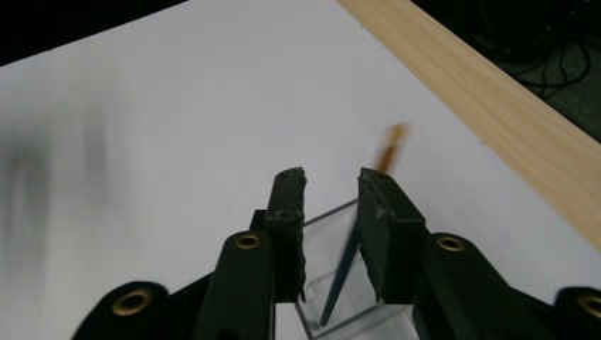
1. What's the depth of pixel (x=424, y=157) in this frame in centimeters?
26.7 centimeters from the camera.
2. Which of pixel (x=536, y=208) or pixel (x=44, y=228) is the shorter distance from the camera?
Looks like pixel (x=536, y=208).
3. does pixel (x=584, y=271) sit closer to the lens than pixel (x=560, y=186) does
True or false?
True
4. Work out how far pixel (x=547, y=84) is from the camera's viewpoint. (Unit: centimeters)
It's about 128.6 centimeters away.
